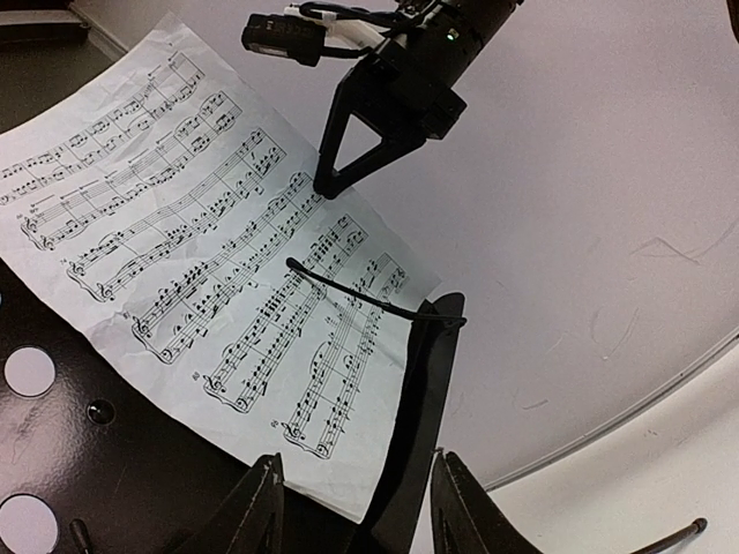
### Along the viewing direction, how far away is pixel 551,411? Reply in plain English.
From where the picture was taken, pixel 551,411 is about 59.1 cm away.

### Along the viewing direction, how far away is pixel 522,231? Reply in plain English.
From where the picture was taken, pixel 522,231 is about 49.8 cm away.

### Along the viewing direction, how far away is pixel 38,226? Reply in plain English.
From where the picture was taken, pixel 38,226 is about 14.9 cm away.

